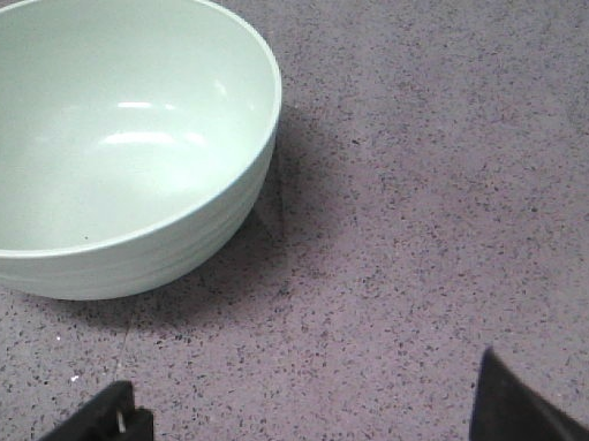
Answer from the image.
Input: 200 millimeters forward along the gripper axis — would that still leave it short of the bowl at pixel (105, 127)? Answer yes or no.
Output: yes
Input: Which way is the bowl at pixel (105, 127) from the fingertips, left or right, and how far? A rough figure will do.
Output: Just about 0.13 meters to the left.
